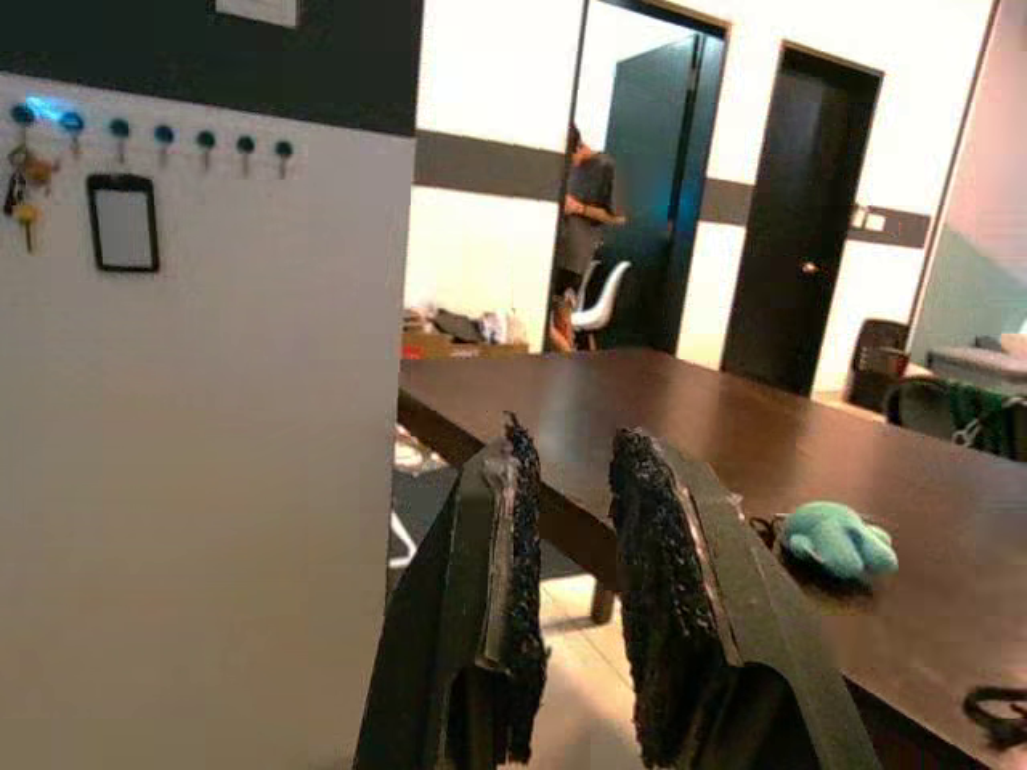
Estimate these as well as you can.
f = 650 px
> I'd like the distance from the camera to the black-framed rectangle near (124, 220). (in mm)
621
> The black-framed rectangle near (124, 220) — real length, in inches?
3.7
